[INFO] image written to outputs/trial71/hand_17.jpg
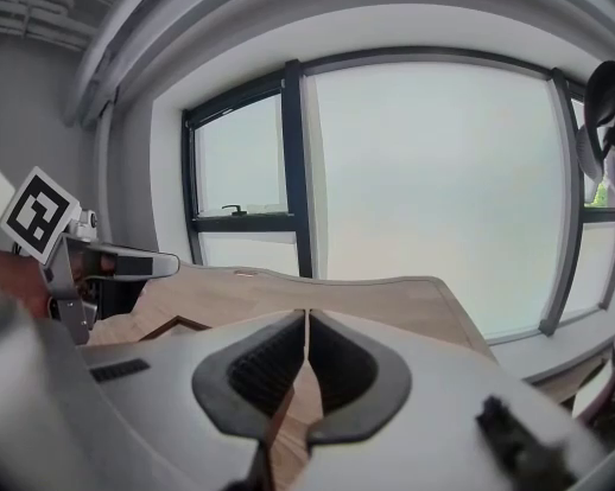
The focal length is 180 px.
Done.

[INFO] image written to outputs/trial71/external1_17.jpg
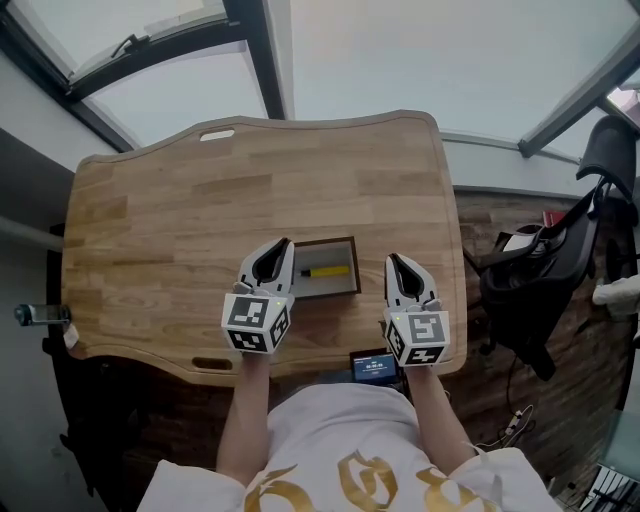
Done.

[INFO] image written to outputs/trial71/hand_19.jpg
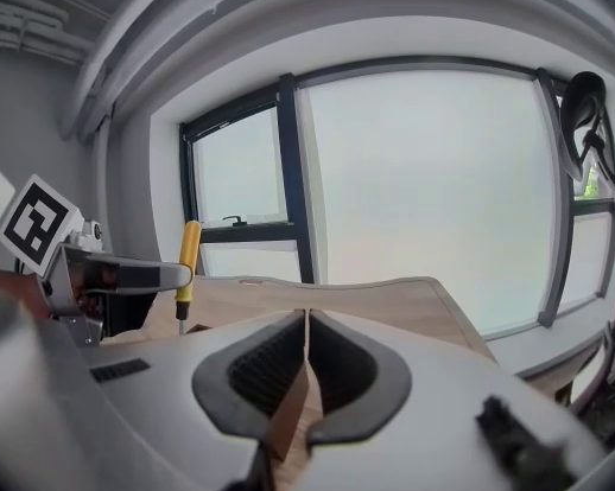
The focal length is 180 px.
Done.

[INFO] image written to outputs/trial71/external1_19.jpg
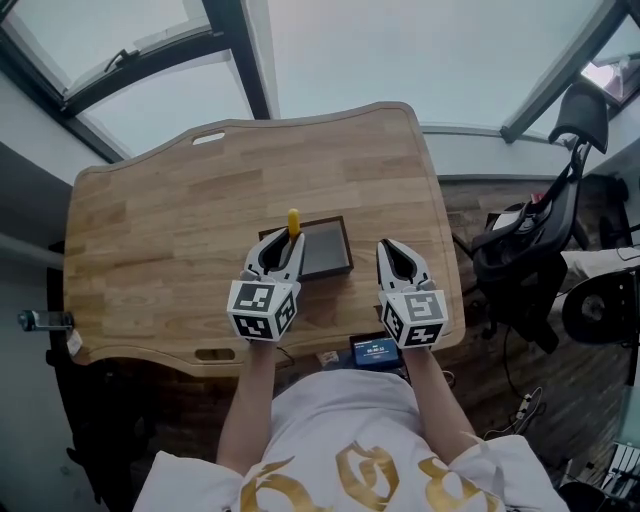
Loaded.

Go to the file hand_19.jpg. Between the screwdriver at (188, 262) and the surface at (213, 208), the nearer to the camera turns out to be the screwdriver at (188, 262).
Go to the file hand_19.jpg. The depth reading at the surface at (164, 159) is 98.4cm.
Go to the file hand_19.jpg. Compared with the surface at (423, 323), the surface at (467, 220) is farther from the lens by 41.6cm.
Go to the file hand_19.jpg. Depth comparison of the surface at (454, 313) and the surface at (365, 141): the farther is the surface at (365, 141).
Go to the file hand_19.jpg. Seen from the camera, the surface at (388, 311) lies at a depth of 42.8cm.
